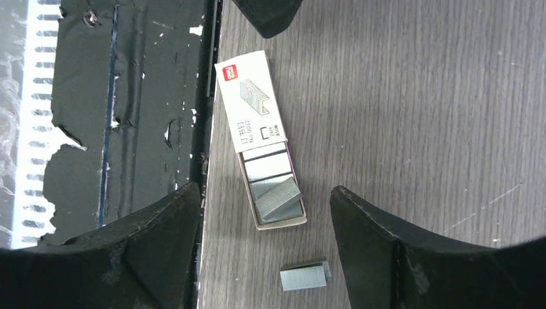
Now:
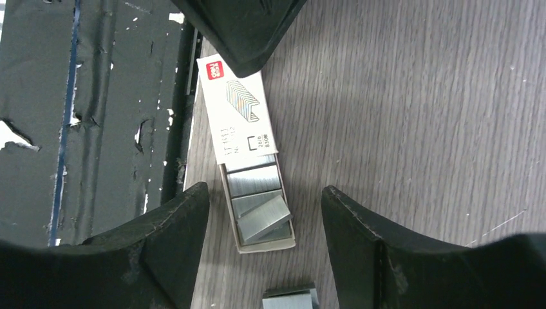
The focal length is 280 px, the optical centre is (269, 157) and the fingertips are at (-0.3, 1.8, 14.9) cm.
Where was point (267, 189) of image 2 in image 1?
[280, 173]
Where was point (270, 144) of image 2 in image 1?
[280, 133]
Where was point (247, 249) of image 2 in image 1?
[265, 226]
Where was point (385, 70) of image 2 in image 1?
[381, 63]
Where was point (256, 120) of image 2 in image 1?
[267, 112]
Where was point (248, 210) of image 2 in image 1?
[264, 193]
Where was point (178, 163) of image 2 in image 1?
[202, 157]
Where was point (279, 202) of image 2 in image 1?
[290, 184]
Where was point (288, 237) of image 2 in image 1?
[300, 215]
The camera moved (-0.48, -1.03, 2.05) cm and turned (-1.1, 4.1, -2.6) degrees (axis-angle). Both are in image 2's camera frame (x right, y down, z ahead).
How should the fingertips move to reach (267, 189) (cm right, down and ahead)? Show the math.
Match in image 1: (280, 173)
Lens distortion: small
With the camera's turn undone = (280, 173) rotated by (1.1, -4.1, 2.6) degrees = (259, 168)
Shift in y = 168 − 189 = -21 px
Pixels from centre = 168 − 157 = 11 px
Depth = (focal length × move down − pixels from centre × move ahead) / shift = (280 × (-1.03) − 11 × 2.05) / (-21) = (-288.4 − 22.55) / (-21) = -310.95 / (-21) = 14.8 cm
Right of the camera = (x − centre x) × depth / focal length = (267 − 269) × 14.8 / 280 = -0.1 cm
Down from the camera = (y − centre y) × depth / focal length = (189 − 157) × 14.8 / 280 = 1.7 cm
From the fingertips = (right, down, depth) − fingertips = (-0.1, 1.7, 14.8) − (-0.3, 1.8, 14.9) = (0.2, -0.1, -0.1) cm
If I closed now, would that point be between the fingertips? yes
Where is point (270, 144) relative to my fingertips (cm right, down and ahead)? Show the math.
Match in image 1: (280, 133)
Lens distortion: small
With the camera's turn undone = (280, 133) rotated by (1.1, -4.1, 2.6) degrees = (261, 128)
Shift in y = 128 − 144 = -16 px
Pixels from centre = 128 − 157 = -29 px
Depth = (focal length × move down − pixels from centre × move ahead) / shift = (280 × (-1.03) − (-29) × 2.05) / (-16) = (-288.4 − (-59.45)) / (-16) = -228.95 / (-16) = 14.3 cm
Right of the camera = (x − centre x) × depth / focal length = (270 − 269) × 14.3 / 280 = 0.1 cm
Down from the camera = (y − centre y) × depth / focal length = (144 − 157) × 14.3 / 280 = -0.7 cm
From the fingertips = (right, down, depth) − fingertips = (0.1, -0.7, 14.3) − (-0.3, 1.8, 14.9) = (0.4, -2.5, -0.6) cm
If I closed now, would that point be between the fingertips? no
